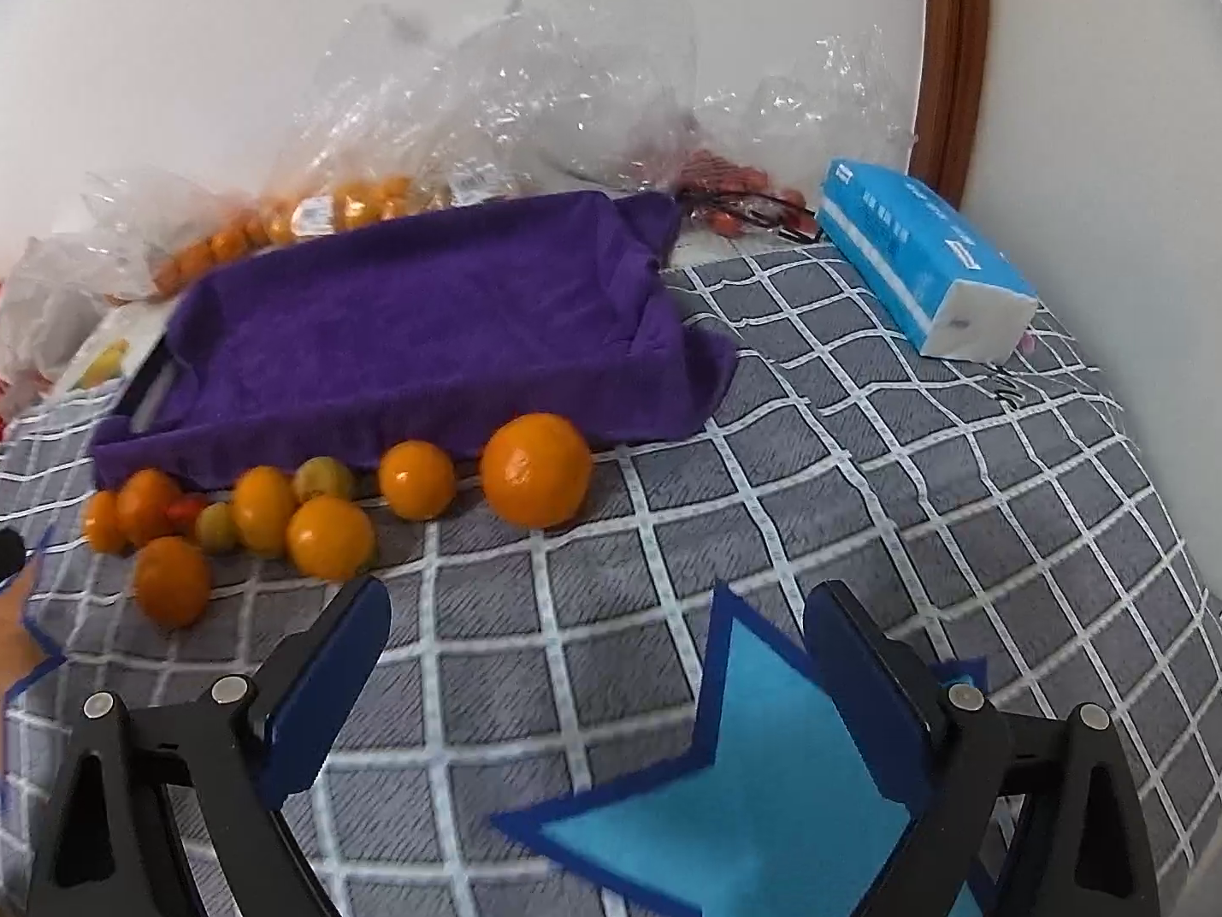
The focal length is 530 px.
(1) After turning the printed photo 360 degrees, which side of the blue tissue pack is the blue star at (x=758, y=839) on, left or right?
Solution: left
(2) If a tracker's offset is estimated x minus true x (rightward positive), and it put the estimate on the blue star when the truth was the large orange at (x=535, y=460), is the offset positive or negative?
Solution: positive
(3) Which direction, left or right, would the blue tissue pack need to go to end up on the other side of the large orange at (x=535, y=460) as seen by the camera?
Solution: left
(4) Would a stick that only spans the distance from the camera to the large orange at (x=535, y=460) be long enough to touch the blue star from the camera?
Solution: yes
